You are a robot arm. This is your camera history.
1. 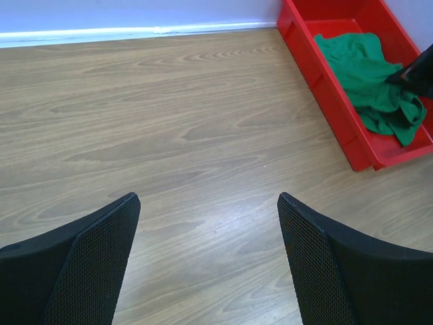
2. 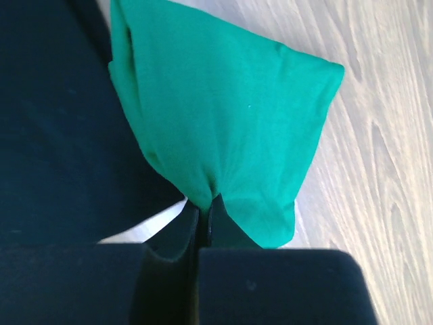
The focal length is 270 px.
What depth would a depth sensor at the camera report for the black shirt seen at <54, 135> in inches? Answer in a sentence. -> Along the camera's viewing axis, the black shirt seen at <54, 135> is 6.7 in out.
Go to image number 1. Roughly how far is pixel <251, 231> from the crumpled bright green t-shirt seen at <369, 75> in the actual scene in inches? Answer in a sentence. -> Taking depth into account, pixel <251, 231> and the crumpled bright green t-shirt seen at <369, 75> are 17.9 in apart.
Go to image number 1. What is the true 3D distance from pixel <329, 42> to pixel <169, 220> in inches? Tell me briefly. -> Pixel <329, 42> and pixel <169, 220> sit about 22.2 in from each other.
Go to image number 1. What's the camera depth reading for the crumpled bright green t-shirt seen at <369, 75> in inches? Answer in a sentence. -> The distance between the camera and the crumpled bright green t-shirt seen at <369, 75> comes out to 23.4 in.
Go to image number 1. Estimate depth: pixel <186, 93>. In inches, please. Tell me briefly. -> In camera coordinates, pixel <186, 93> has a depth of 19.9 in.
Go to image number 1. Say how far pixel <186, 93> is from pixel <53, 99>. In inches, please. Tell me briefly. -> Going straight from pixel <186, 93> to pixel <53, 99> covers 8.9 in.
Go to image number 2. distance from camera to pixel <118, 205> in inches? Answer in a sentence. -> Relative to the camera, pixel <118, 205> sits at a depth of 7.8 in.
